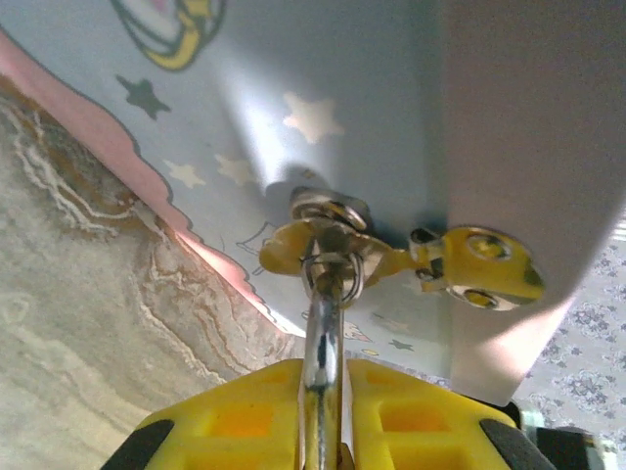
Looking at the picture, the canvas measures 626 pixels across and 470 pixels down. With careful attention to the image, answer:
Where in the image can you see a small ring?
(357, 274)

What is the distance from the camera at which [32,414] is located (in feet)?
0.223

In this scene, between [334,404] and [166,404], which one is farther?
[166,404]

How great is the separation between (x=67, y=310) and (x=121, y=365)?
0.021 meters

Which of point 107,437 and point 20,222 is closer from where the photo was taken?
point 20,222

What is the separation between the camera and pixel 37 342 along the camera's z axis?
0.066 metres

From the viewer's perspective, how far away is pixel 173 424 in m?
0.062

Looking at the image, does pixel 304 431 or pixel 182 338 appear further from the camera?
pixel 182 338

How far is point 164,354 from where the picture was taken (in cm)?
9.6

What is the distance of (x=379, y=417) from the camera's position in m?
0.064

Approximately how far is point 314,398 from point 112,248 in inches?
1.92

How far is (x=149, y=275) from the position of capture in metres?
0.086

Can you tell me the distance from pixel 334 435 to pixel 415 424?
0.054ft

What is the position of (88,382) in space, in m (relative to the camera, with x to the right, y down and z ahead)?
(-0.045, 0.030, 0.077)

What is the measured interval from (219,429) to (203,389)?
1.90 inches

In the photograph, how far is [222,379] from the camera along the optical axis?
0.397ft

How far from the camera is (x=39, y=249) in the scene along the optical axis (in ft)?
0.209

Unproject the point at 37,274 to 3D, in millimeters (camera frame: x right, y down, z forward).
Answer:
(-46, 7, 64)
